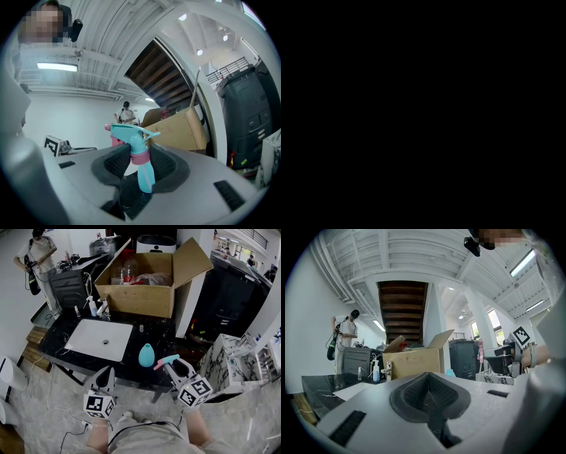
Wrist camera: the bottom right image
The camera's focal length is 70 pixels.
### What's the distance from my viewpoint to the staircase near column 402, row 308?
It's 169.1 centimeters away.

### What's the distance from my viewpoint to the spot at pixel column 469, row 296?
It's 124.5 centimeters away.

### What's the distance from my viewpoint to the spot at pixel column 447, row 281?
It's 117.9 centimeters away.

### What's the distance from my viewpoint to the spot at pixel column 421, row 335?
It's 250.2 centimeters away.

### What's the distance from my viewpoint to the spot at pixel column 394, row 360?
It's 53.6 centimeters away.

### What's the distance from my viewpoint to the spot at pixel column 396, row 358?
It's 54.0 centimeters away.

